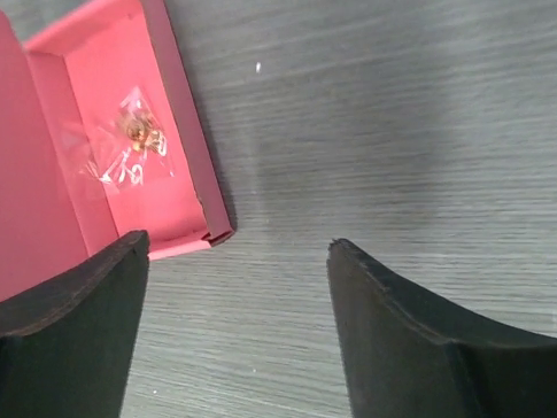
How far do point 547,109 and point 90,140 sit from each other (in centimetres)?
22.3

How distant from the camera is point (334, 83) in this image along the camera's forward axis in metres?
0.194

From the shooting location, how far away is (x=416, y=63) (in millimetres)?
180

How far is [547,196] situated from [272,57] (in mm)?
124

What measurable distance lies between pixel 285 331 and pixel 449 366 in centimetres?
17.2

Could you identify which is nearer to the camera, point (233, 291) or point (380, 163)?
point (380, 163)

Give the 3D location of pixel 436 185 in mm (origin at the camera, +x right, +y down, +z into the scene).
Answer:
(64, -10, 188)

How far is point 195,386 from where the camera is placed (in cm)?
26.3

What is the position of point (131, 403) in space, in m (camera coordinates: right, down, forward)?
(-0.095, 0.126, 0.288)

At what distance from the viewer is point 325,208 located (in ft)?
0.683

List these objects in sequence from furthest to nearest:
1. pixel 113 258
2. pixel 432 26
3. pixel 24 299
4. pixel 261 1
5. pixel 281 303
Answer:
pixel 281 303 > pixel 261 1 > pixel 432 26 > pixel 113 258 > pixel 24 299

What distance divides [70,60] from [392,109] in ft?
0.594

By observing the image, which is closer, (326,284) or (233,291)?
(326,284)

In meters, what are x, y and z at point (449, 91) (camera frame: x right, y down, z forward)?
(0.067, -0.046, 0.178)

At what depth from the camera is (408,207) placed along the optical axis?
194mm

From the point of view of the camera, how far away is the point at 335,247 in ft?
0.460

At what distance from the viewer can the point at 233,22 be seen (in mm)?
205

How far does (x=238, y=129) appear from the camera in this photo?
0.710 ft

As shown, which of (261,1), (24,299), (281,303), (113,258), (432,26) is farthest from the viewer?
(281,303)

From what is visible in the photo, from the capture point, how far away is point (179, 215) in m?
0.241

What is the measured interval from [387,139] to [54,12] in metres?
0.200

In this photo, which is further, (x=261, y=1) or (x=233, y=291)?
(x=233, y=291)

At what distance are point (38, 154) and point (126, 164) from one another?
0.159 ft
